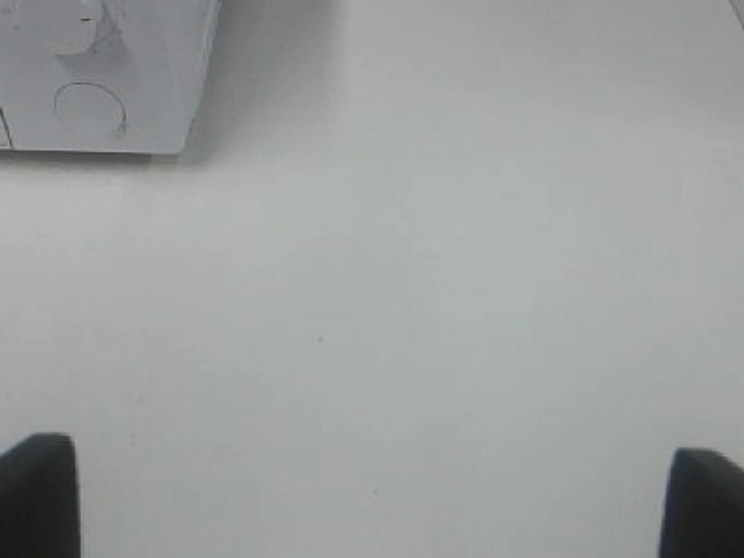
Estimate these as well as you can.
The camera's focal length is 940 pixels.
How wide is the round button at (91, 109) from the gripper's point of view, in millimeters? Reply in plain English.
The round button at (91, 109) is approximately 35 millimeters in width.
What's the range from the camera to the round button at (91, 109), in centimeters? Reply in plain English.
The distance between the lens and the round button at (91, 109) is 49.3 centimeters.
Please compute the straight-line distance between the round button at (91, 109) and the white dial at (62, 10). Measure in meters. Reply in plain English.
Measured in 3D, the distance from the round button at (91, 109) to the white dial at (62, 10) is 0.069 meters.
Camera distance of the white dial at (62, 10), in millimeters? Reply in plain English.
Seen from the camera, the white dial at (62, 10) lies at a depth of 435 millimeters.
